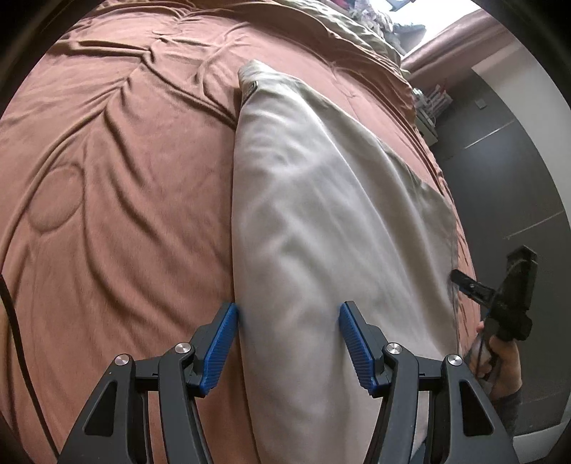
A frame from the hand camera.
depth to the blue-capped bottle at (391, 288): blue-capped bottle not found
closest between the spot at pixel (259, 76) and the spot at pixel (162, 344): the spot at pixel (162, 344)
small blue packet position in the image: no small blue packet visible
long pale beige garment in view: true
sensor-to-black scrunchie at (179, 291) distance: can't see any black scrunchie
